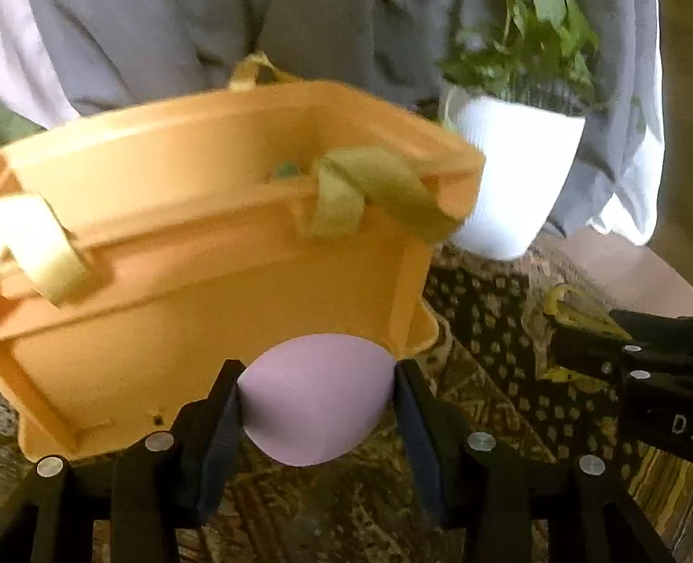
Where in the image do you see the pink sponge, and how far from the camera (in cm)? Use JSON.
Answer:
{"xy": [315, 400], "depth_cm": 9.7}

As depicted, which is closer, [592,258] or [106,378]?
[106,378]

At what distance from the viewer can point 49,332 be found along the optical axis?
5.07 inches

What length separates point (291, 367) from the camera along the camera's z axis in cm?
10.2

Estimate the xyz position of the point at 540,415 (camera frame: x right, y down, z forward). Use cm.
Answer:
(13.2, 9.1, 22.6)

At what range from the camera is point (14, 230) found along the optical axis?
0.091m

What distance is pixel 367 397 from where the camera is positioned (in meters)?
0.104

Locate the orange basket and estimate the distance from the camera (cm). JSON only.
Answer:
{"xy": [174, 278], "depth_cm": 13.7}

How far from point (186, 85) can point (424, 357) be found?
29.9 cm

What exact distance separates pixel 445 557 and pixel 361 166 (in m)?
0.192

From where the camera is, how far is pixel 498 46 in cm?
22.9

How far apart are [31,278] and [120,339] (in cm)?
6.2

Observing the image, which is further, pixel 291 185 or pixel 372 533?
pixel 372 533

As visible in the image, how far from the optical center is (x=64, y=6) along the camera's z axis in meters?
0.206

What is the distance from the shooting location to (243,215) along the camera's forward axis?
0.133 m

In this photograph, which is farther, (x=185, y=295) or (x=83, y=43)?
(x=83, y=43)

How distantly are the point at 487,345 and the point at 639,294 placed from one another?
0.753ft

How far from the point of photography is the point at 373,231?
0.534ft

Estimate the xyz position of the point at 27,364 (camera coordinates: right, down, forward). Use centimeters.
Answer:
(-14.9, 4.1, 13.3)
